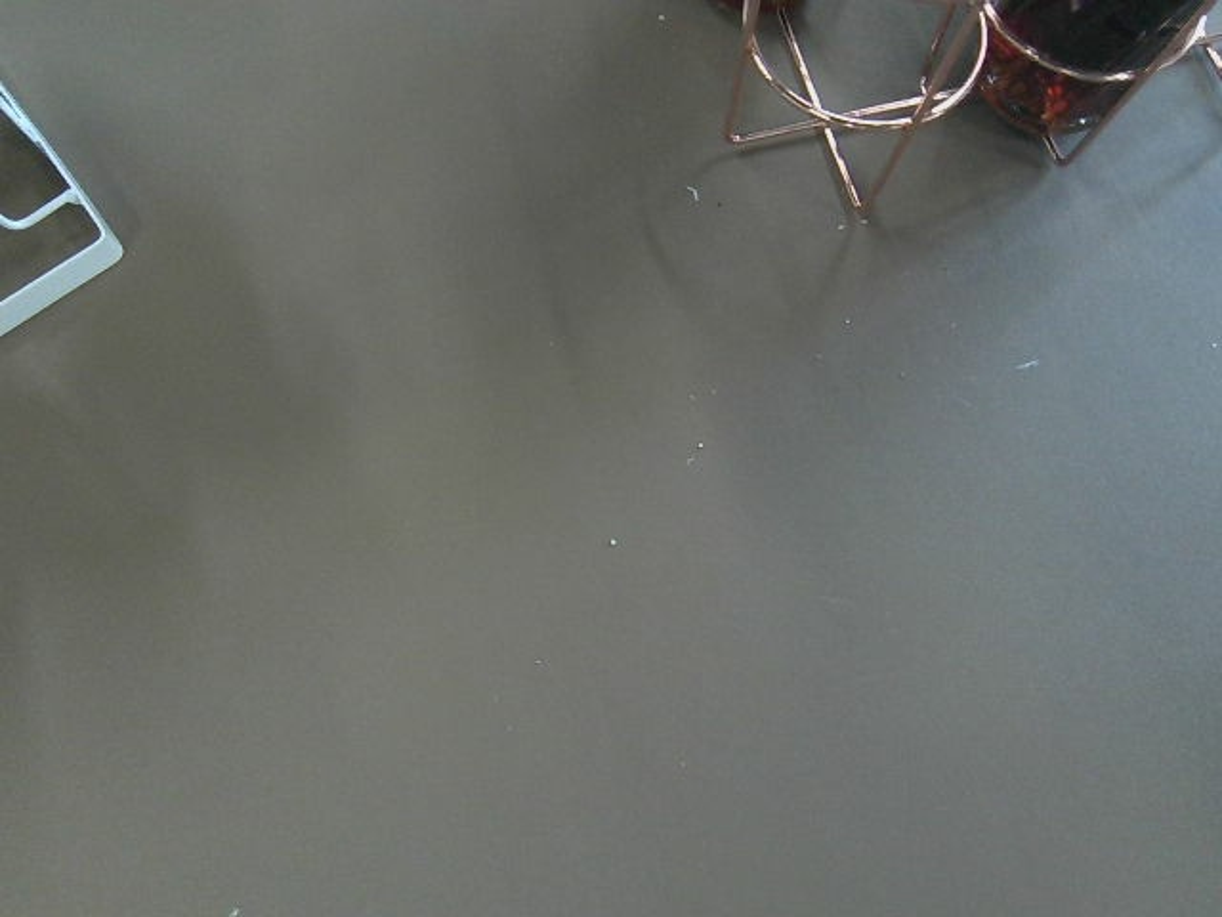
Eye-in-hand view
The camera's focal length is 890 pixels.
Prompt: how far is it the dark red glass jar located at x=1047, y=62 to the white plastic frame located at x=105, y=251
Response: 35.3cm

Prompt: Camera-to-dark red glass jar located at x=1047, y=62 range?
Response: 31.4cm

